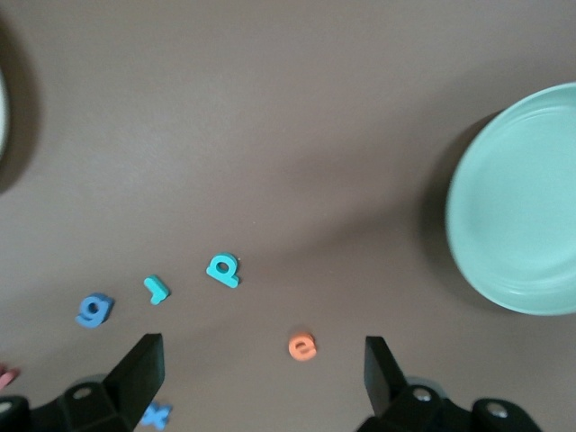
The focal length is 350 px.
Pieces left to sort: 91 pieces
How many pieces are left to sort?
There are 91 pieces left to sort.
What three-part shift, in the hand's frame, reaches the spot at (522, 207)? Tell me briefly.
Go 22.1 cm right, 5.1 cm up and 15.2 cm forward.
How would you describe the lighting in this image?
The lighting is soft and somewhat dim, with diffuse shadows on the surface.
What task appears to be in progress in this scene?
Picking up small colourful pieces
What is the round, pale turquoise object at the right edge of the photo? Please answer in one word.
Plate
